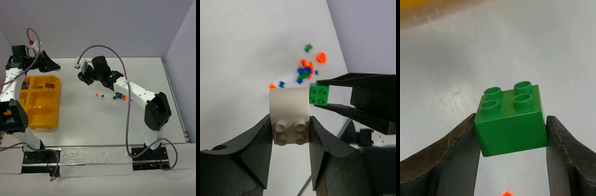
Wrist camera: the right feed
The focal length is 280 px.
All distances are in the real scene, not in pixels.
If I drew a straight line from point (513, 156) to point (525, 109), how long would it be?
23.1 cm
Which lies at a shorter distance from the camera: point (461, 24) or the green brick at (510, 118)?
The green brick at (510, 118)
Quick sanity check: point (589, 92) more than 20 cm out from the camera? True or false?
True
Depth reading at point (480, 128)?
13.4 cm
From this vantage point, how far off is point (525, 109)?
13.3 cm
